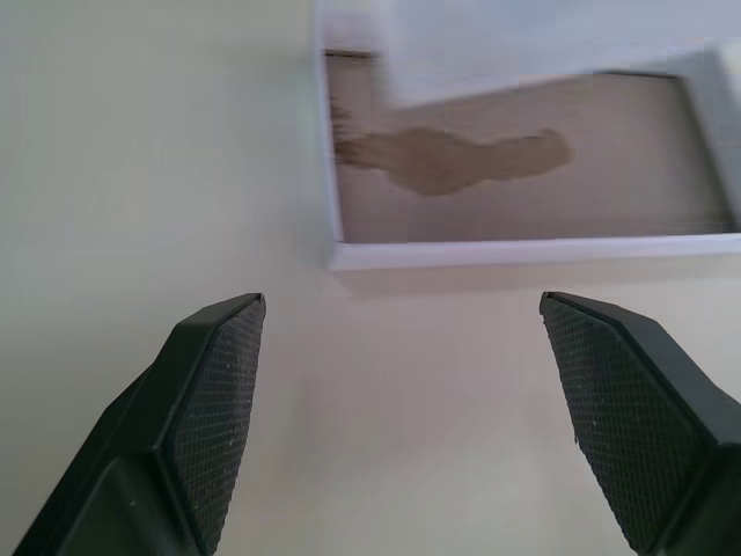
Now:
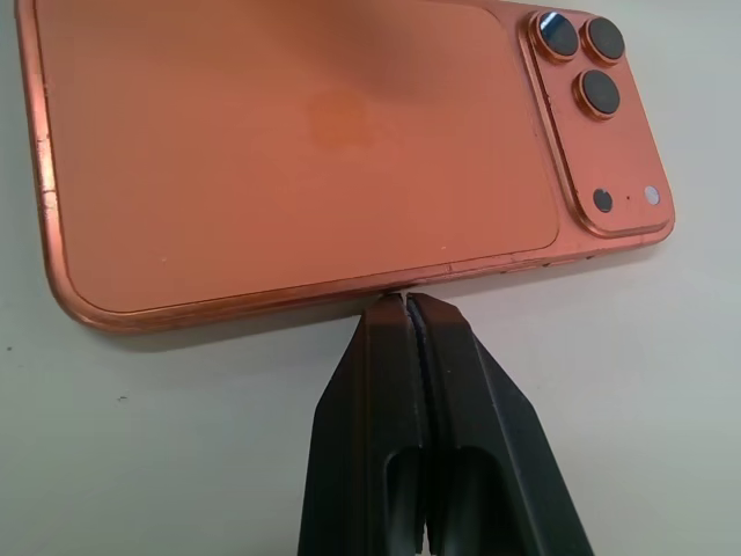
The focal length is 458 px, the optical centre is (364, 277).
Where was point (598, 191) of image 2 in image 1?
out of view
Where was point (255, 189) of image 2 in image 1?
out of view
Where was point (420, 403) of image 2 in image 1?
on the gripper
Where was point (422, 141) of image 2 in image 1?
out of view
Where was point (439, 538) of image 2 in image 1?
on the gripper
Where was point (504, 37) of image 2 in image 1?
out of view
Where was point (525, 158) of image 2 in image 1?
out of view
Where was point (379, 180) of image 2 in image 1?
out of view
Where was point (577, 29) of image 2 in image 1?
out of view
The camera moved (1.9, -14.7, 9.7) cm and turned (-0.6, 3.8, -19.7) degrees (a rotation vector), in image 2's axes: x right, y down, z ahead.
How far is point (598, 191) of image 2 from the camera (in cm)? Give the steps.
Match in image 1: out of view, so can't triangulate
Estimated depth ~ 12.6 cm
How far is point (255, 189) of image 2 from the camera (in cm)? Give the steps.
Match in image 1: out of view, so can't triangulate
Estimated depth ~ 8.8 cm
